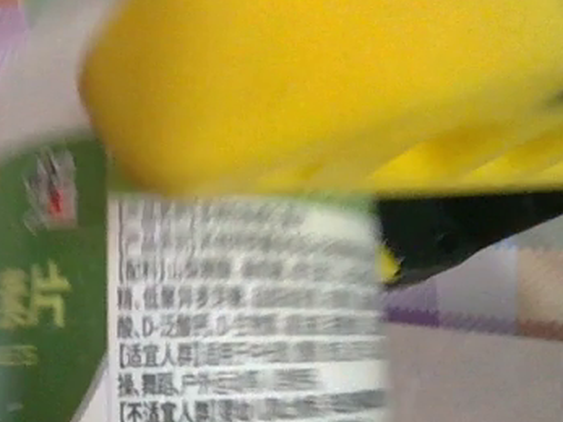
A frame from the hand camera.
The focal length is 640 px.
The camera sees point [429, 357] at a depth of 0.691 meters.
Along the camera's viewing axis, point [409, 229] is 0.116 meters out.
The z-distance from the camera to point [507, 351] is 0.685 meters.
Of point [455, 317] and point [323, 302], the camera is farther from point [455, 317].
